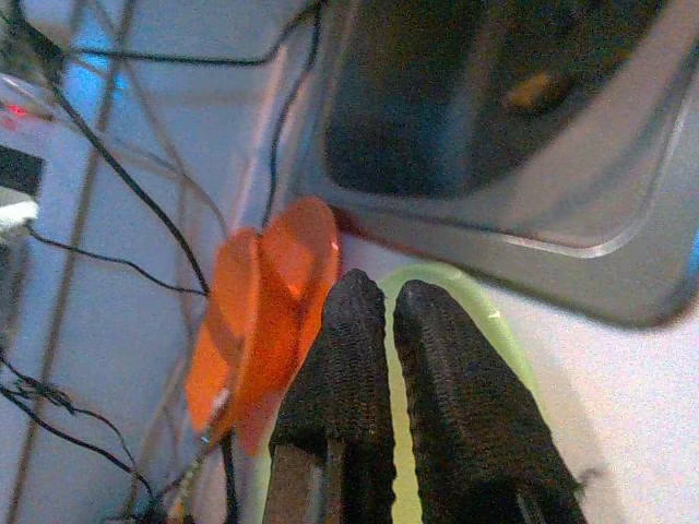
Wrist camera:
Q1. Which has more distance from the camera: pixel (x=339, y=215) or pixel (x=543, y=73)? Answer in JSON.
A1. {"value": "pixel (x=543, y=73)"}

Q2. Say whether pixel (x=619, y=406) sits closer to the lens than pixel (x=319, y=190) does. Answer in JSON.
A2. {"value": true}

Q3. which one is more distant pixel (x=49, y=239) or pixel (x=597, y=168)
Answer in JSON.
A3. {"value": "pixel (x=49, y=239)"}

Q4. For this image, determine the depth of pixel (x=383, y=218). Use centimeters. Answer in JSON.
A4. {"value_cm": 29.9}

